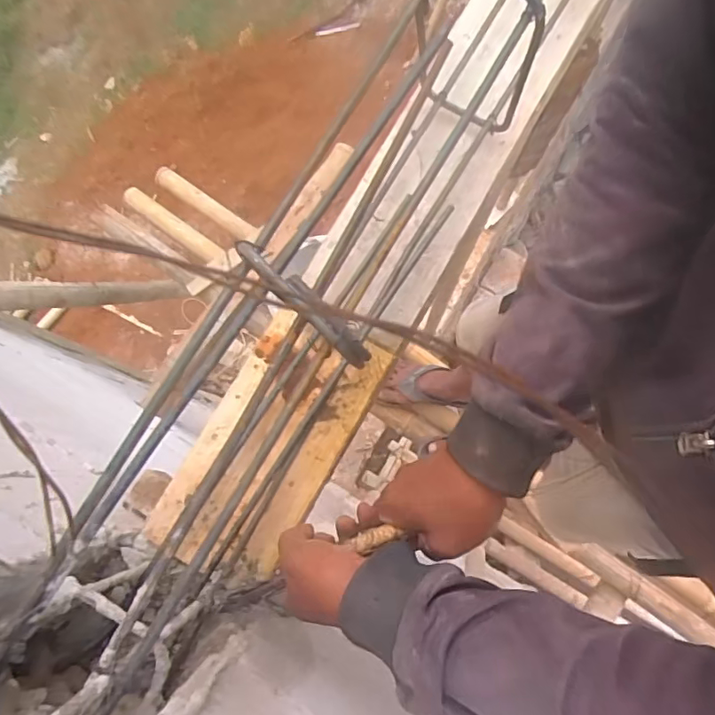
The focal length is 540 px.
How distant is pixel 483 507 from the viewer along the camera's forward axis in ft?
1.132

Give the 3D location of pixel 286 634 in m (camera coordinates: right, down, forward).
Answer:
(-0.058, 0.226, 0.443)

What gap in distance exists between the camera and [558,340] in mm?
315

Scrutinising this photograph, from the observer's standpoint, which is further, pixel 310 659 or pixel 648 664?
pixel 310 659

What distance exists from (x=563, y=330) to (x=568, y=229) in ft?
0.192

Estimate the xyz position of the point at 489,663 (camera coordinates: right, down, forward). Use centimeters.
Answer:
(6.8, 15.8, 28.1)

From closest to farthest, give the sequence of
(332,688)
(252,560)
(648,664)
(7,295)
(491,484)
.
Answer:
1. (648,664)
2. (491,484)
3. (332,688)
4. (252,560)
5. (7,295)

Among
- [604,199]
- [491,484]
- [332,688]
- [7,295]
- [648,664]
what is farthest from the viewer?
[7,295]

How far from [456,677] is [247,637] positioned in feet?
0.610

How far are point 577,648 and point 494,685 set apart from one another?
0.151ft

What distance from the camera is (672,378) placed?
0.305 m

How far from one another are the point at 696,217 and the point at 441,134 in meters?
0.304

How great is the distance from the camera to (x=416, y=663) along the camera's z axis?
29.0cm

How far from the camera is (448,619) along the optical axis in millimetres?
297

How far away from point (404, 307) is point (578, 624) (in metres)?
0.291

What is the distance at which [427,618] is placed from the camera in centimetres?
29.8

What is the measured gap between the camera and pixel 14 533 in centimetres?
34.2

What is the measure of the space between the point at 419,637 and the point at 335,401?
226 mm

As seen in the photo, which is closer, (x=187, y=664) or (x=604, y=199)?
(x=604, y=199)

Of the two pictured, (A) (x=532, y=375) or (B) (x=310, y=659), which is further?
(B) (x=310, y=659)

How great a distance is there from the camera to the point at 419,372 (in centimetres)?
118.7

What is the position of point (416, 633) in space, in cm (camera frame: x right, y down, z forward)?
(3.2, 15.0, 29.5)

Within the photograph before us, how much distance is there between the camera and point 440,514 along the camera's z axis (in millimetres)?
354
